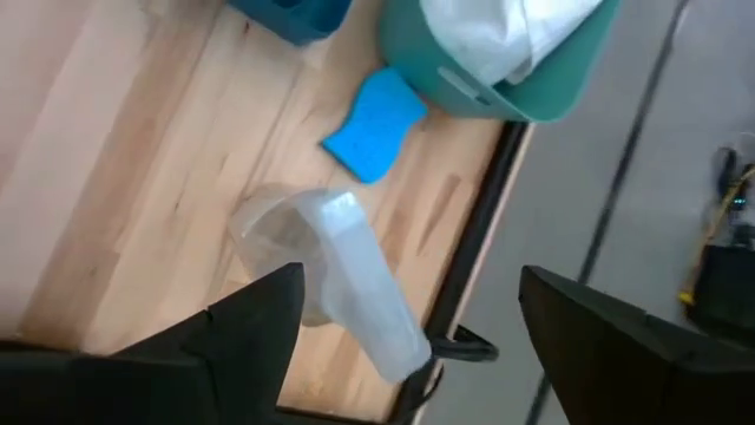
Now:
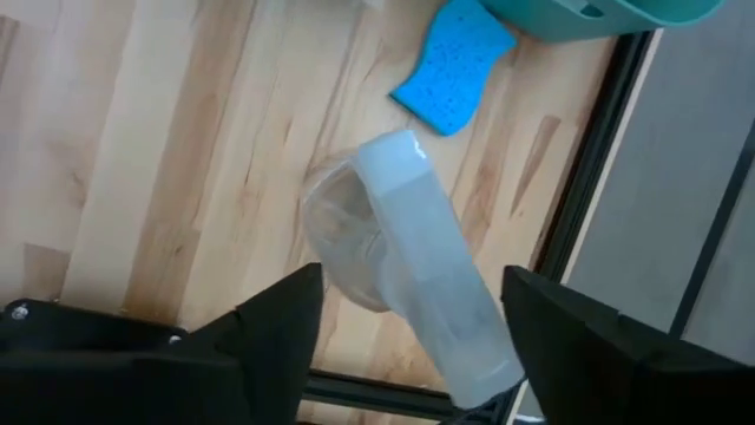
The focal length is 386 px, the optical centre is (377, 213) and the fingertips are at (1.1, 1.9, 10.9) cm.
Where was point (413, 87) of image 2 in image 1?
[341, 139]
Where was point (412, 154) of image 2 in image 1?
[353, 207]
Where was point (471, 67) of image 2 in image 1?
[391, 128]
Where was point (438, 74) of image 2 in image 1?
[363, 131]
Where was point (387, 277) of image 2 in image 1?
[328, 294]
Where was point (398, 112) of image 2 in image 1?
[326, 159]
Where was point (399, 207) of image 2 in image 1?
[345, 245]
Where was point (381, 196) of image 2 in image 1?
[333, 237]
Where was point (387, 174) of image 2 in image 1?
[336, 221]
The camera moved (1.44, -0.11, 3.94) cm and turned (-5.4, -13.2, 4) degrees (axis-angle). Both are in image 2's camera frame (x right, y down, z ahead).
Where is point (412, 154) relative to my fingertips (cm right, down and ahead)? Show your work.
Same point in image 1: (353, 207)
Lens distortion: small
Corrected for the turn = (353, 207) rotated by (5.4, 13.2, -4) degrees = (441, 169)
Parallax in x = 441 - 412 = 29 px
Pixels from centre = 441 - 377 = 64 px
Depth = (focal length * move right - pixels from centre * move ahead) / parallax = (386 * 1.44 - 64 * 3.94) / 29 = (555.84 - 252.16) / 29 = 303.68 / 29 = 10.5 cm
Right of the camera = (x - centre x) * depth / focal length = (412 - 377) * 10.5 / 386 = 1.0 cm
Down from the camera = (y - centre y) * depth / focal length = (154 - 213) * 10.5 / 386 = -1.6 cm
Offset = (right, down, depth) - fingertips = (1.0, -1.6, 10.5) - (1.1, 1.9, 10.9) = (-0.1, -3.5, -0.4) cm
Would closing now pinch that exact spot? no
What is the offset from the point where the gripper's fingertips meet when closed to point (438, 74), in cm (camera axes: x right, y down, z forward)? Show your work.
Same point in image 1: (363, 131)
Lens distortion: small, but there's too little parallax to triangulate reliably
Estimated depth: about 32.2 cm
Right of the camera = (x - centre x) * depth / focal length = (438 - 377) * 32.2 / 386 = 5.1 cm
Down from the camera = (y - centre y) * depth / focal length = (74 - 213) * 32.2 / 386 = -11.6 cm
Offset = (right, down, depth) - fingertips = (5.1, -11.6, 32.2) - (1.1, 1.9, 10.9) = (4.0, -13.5, 21.3) cm
Would closing now pinch that exact spot? no
